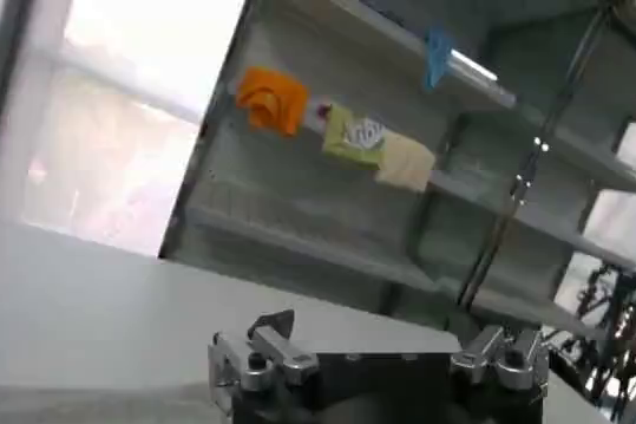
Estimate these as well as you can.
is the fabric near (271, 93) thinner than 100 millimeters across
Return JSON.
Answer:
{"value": false}
